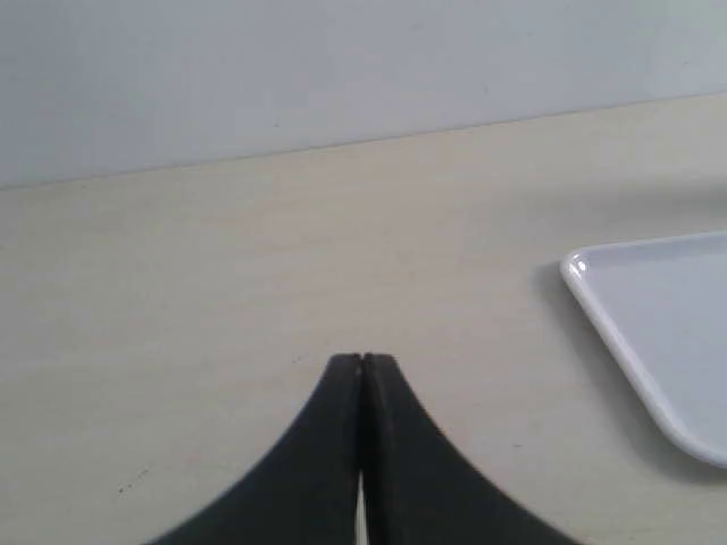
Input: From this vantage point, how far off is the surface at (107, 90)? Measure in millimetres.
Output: about 582 millimetres
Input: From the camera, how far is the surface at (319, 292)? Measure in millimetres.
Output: about 423 millimetres
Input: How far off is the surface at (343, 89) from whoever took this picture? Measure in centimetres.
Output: about 61.7 centimetres
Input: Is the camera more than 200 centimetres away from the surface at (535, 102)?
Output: no
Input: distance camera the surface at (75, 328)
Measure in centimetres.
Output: about 41.3 centimetres
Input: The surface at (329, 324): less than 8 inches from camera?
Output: no
